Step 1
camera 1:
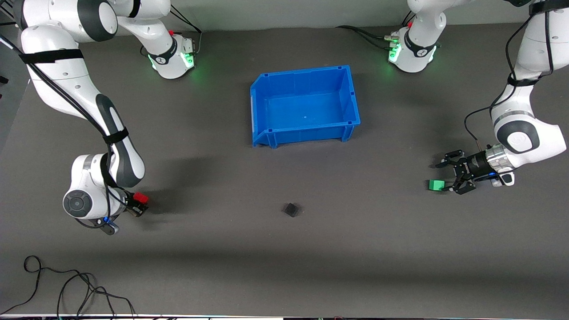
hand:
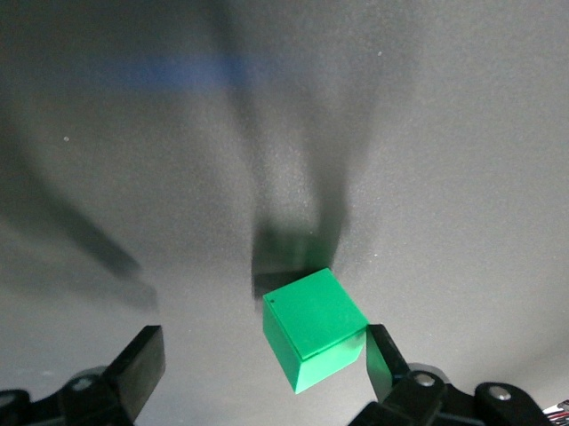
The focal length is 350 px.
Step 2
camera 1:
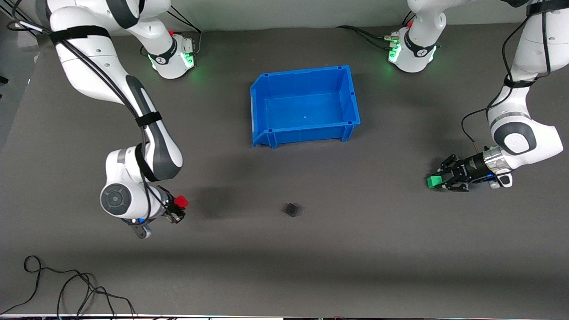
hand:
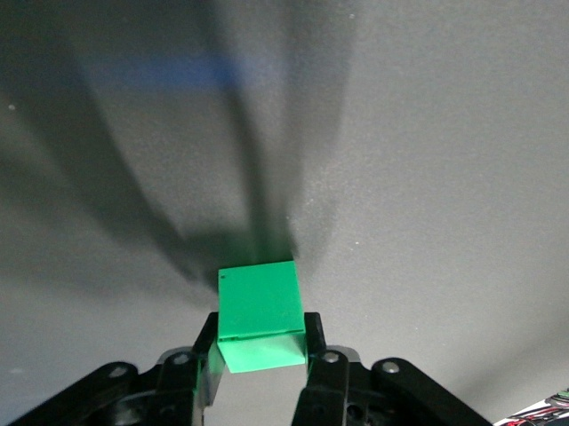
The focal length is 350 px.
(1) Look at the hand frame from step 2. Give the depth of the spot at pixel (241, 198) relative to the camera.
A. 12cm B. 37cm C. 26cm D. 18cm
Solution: A
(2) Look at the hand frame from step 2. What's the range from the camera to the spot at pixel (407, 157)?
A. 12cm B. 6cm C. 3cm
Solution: A
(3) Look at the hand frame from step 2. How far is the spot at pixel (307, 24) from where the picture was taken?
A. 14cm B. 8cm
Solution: B
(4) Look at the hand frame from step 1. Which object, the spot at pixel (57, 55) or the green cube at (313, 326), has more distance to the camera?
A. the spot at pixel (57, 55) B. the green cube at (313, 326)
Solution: B
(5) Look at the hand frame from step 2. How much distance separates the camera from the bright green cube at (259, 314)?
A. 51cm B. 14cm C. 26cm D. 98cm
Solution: B
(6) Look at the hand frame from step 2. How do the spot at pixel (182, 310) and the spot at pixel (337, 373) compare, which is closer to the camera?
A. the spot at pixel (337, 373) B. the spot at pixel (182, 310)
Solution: A
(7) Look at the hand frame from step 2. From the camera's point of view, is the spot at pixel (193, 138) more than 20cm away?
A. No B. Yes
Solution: A
